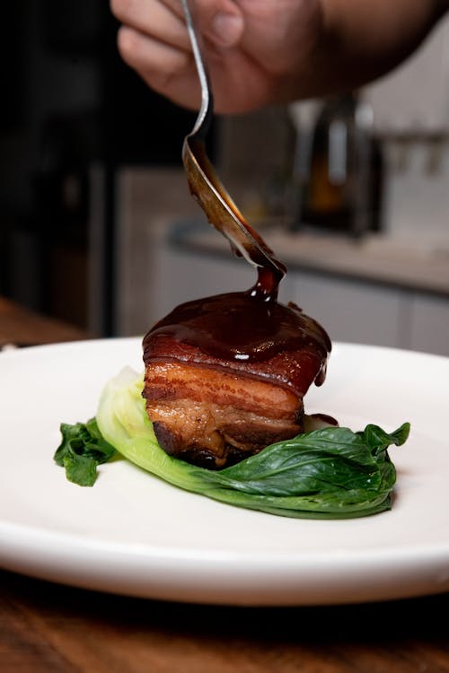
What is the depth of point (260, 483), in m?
0.473
